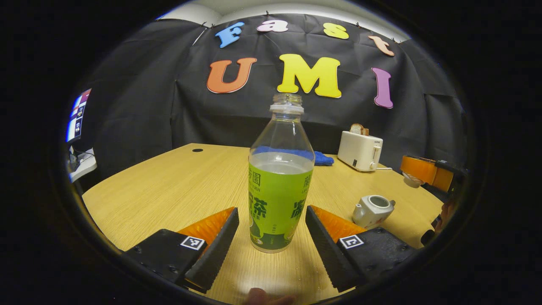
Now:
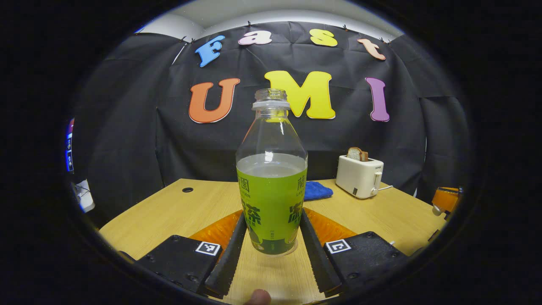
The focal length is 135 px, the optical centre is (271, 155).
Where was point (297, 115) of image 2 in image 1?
[306, 91]
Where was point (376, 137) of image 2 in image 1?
[379, 121]
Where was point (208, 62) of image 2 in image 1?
[228, 44]
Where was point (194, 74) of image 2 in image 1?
[214, 53]
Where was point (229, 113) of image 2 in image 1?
[245, 85]
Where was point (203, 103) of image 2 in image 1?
[221, 76]
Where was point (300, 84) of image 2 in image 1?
[310, 66]
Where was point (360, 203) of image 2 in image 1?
[360, 175]
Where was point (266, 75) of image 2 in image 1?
[281, 57]
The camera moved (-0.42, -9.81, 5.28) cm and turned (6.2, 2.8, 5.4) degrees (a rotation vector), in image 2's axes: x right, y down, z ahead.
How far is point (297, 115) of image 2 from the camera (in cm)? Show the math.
In image 1: (306, 91)
Lens distortion: too large to triangulate
Depth by eye ≈ 55.3 cm
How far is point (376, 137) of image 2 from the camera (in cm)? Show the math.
In image 1: (379, 121)
Lens distortion: too large to triangulate
Depth by eye ≈ 57.1 cm
